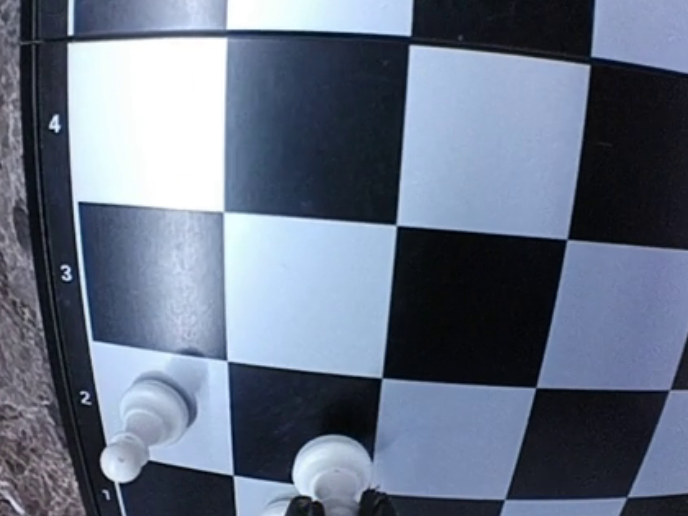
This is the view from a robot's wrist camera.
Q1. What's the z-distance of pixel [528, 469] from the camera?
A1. Approx. 115 mm

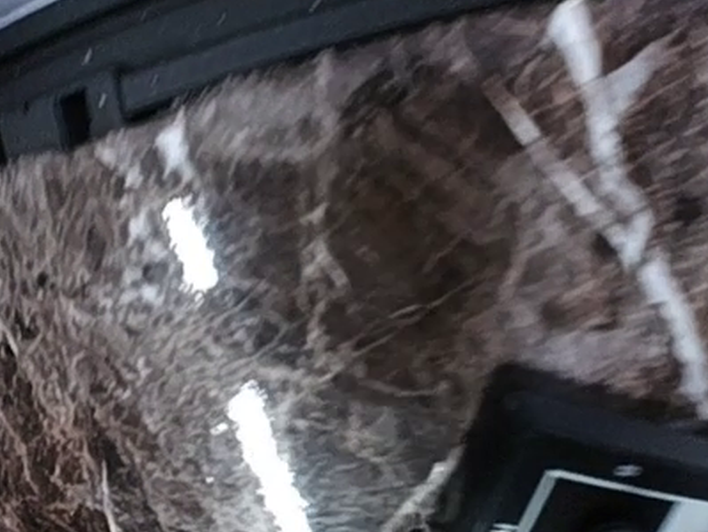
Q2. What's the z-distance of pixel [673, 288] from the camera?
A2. Approx. 118 mm

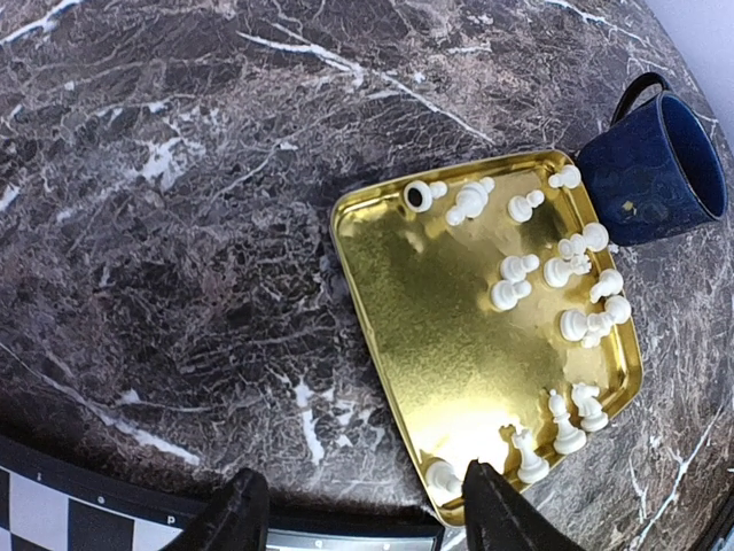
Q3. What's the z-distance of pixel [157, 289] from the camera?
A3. Approx. 162 mm

